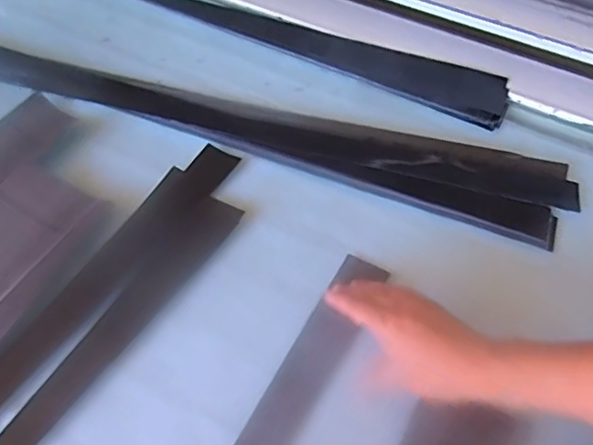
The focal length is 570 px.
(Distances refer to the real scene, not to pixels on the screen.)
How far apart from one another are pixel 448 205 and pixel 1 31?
0.646 metres

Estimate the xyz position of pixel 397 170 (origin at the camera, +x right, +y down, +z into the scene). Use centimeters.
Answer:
(11.4, -5.8, 63.2)

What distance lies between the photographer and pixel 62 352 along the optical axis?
53.6 cm

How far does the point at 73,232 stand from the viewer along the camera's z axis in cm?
60.7

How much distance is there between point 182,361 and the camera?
531 millimetres

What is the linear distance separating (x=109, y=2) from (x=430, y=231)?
590 mm

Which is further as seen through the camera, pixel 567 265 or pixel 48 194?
pixel 48 194

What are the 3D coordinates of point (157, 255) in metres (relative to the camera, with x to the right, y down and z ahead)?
(-0.141, 0.034, 0.586)

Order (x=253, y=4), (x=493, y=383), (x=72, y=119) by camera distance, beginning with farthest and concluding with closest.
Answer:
(x=253, y=4) → (x=72, y=119) → (x=493, y=383)

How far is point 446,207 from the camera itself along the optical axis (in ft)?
1.980

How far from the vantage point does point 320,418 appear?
50.1 cm

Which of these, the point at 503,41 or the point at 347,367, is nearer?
the point at 347,367

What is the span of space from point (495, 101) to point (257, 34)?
0.338 m

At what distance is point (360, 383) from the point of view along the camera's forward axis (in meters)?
0.512

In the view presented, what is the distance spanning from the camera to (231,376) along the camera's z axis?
0.519 metres

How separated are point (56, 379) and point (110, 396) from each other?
0.052 m

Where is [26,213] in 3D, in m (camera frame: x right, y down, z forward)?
(-0.287, -0.009, 0.620)

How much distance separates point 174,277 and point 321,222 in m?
0.164

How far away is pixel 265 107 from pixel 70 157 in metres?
0.235

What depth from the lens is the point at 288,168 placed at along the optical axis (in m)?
0.641

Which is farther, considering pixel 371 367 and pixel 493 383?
pixel 371 367

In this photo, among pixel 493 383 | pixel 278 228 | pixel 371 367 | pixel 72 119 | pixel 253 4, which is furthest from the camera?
pixel 253 4

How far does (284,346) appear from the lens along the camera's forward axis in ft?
1.729
